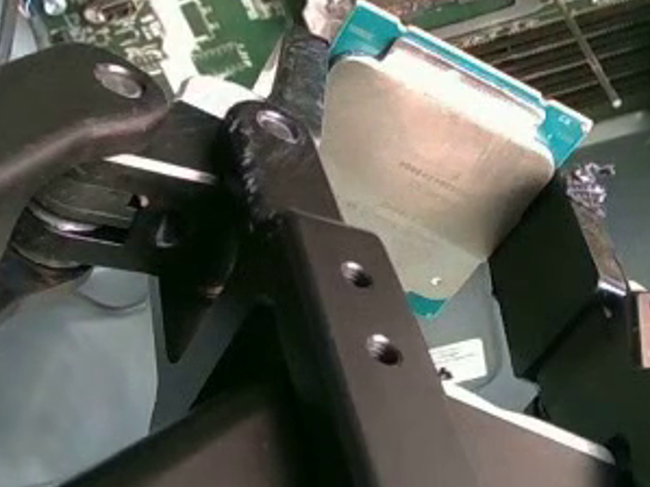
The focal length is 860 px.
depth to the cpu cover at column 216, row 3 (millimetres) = 313
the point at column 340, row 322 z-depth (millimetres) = 81
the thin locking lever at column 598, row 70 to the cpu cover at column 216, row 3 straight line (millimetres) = 139
